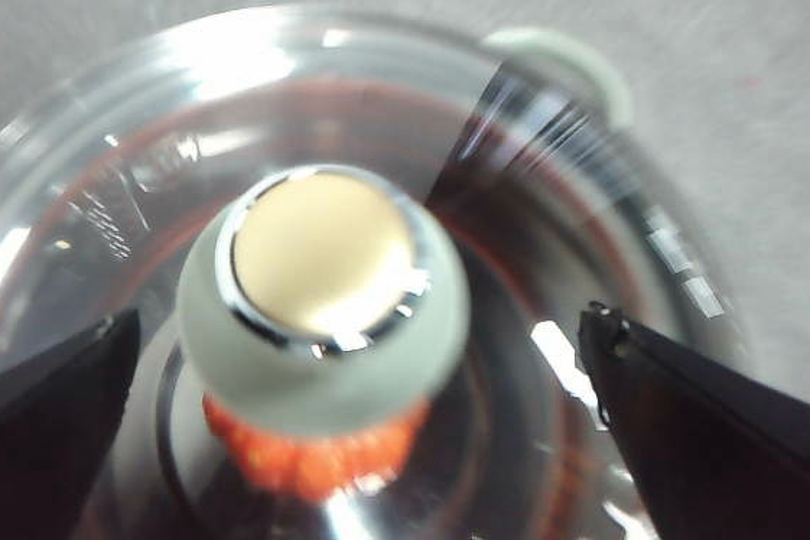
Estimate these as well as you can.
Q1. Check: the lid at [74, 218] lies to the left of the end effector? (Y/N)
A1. Y

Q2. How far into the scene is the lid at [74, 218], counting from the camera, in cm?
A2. 22.7

